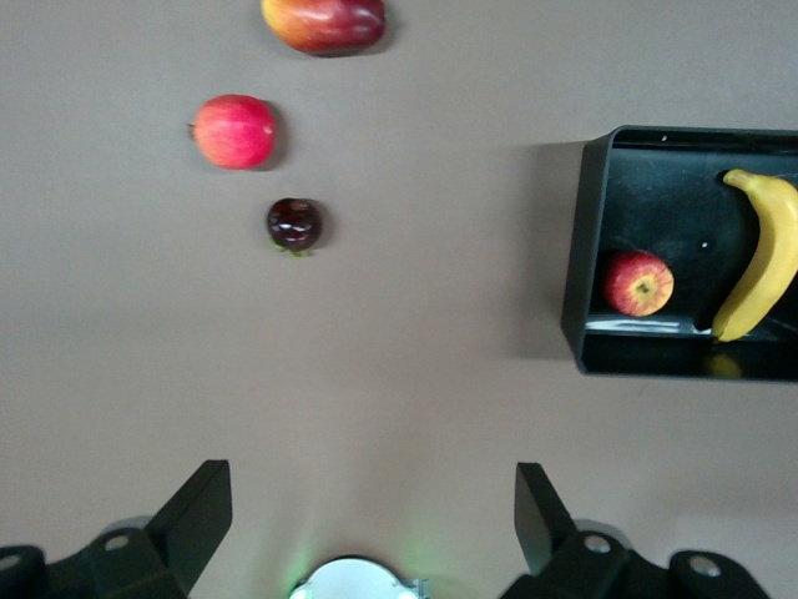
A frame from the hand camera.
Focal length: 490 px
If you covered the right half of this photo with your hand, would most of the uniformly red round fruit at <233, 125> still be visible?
Yes

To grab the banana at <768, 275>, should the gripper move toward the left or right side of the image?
Right

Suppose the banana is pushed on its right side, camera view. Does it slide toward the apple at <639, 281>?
Yes

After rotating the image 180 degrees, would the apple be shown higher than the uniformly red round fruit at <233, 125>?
Yes

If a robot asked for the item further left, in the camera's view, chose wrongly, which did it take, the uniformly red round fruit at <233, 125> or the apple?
The apple

